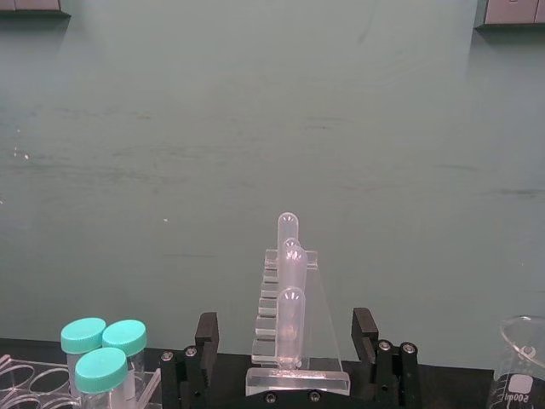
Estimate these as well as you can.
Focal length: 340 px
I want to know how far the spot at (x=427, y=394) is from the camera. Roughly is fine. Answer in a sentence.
The z-distance from the camera to the spot at (x=427, y=394) is 37 centimetres.
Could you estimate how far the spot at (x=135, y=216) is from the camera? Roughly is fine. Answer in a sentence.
Looking through the camera, the spot at (x=135, y=216) is about 78 centimetres away.
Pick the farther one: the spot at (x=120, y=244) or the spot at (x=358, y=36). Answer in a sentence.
Of the spot at (x=120, y=244) and the spot at (x=358, y=36), the one with the larger depth is the spot at (x=120, y=244).
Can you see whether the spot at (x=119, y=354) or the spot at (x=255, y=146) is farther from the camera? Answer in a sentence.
Measured from the camera, the farther of the spot at (x=119, y=354) and the spot at (x=255, y=146) is the spot at (x=255, y=146).
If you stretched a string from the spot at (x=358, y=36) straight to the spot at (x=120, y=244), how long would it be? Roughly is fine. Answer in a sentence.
Going straight from the spot at (x=358, y=36) to the spot at (x=120, y=244) covers 70 centimetres.
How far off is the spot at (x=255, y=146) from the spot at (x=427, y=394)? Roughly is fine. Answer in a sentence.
The spot at (x=427, y=394) and the spot at (x=255, y=146) sit about 53 centimetres from each other.
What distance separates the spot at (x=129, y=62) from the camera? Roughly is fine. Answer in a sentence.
Seen from the camera, the spot at (x=129, y=62) lies at a depth of 69 centimetres.
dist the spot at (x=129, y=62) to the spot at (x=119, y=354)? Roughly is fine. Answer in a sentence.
A straight line from the spot at (x=129, y=62) to the spot at (x=119, y=354) would be 63 centimetres long.
